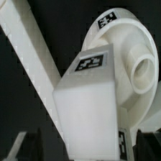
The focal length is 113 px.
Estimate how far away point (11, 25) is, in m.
0.122
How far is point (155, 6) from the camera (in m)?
0.148
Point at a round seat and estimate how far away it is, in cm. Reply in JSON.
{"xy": [133, 68], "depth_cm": 13.9}
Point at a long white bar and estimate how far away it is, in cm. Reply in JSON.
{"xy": [25, 57], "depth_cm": 13.3}
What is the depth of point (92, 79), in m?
0.064
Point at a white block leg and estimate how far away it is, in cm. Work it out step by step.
Location: (86, 108)
Edges: (56, 106), (115, 102)
Size in the image = √((115 − 56)² + (106 − 102)²) = 59 px
Real size ≈ 3.3 cm
Distance from the camera = focal length × real size / size in the image = 113 × 3.3 / 59 = 6.3 cm
